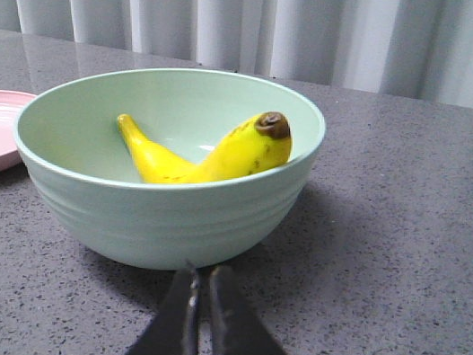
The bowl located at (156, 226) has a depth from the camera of 22 cm.
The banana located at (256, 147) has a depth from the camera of 23 cm.
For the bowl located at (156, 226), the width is 15 cm.
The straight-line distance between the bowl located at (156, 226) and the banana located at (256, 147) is 7 cm.
